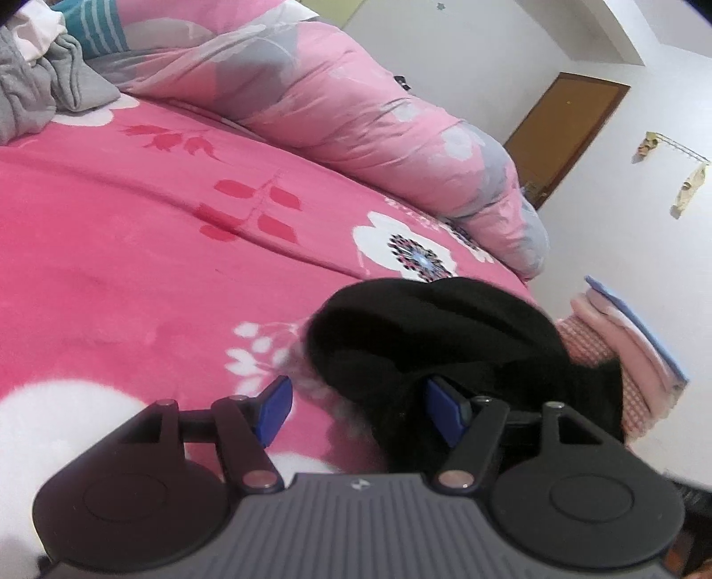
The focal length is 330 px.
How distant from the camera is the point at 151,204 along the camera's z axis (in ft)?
0.745

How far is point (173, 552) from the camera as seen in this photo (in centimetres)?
3.8

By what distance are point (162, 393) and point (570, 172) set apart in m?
2.287

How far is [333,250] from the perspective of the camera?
0.369 metres

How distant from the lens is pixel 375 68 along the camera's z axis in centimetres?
54.9

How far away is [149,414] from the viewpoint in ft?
0.264

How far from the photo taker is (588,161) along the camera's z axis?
156.4cm

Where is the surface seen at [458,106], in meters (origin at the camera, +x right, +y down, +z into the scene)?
(0.762, -1.529, 2.147)

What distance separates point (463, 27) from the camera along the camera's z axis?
1.742 metres

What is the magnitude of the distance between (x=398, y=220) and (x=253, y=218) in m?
0.326

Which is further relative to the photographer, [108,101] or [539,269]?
[539,269]

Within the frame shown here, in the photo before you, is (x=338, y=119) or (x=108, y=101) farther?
(x=338, y=119)

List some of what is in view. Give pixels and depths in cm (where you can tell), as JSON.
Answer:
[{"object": "pink floral blanket", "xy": [134, 250], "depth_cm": 18.3}, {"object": "brown door", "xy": [565, 134], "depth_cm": 173.5}, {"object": "bunched black garment", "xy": [427, 330]}, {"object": "rolled pink-and-grey duvet", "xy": [347, 112], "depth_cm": 50.1}]

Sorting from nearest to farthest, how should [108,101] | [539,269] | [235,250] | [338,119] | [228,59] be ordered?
[235,250] → [108,101] → [228,59] → [338,119] → [539,269]

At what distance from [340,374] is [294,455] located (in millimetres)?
52

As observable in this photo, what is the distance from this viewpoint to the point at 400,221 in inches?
23.13

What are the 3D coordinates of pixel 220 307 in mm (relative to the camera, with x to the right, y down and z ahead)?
(-89, 1, 200)

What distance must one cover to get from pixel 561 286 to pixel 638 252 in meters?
0.481
